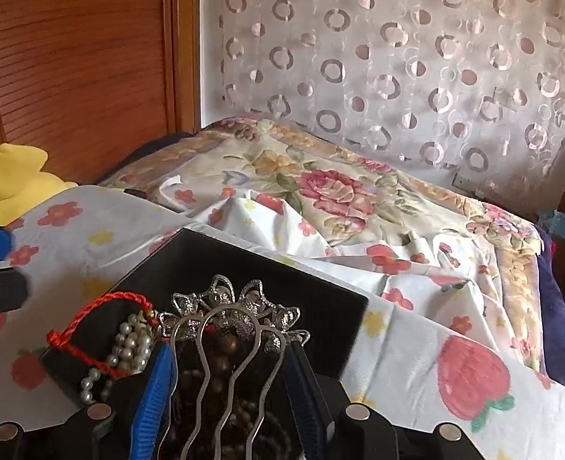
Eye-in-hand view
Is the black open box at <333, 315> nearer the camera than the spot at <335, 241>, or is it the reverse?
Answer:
the black open box at <333, 315>
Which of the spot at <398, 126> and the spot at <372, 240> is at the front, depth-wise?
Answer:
the spot at <372, 240>
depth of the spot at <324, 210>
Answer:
88.3 cm
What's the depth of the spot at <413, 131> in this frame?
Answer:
174.0 cm
